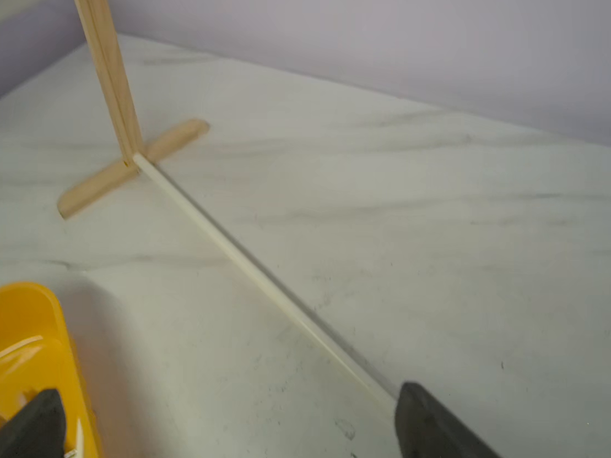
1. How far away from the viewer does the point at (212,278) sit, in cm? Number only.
38.0
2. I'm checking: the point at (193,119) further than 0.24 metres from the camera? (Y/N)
Y
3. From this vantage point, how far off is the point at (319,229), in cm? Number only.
43.0
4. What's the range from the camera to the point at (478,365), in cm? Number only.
35.7
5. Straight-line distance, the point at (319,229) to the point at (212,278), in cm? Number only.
13.0
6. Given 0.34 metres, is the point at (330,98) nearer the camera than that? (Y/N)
N
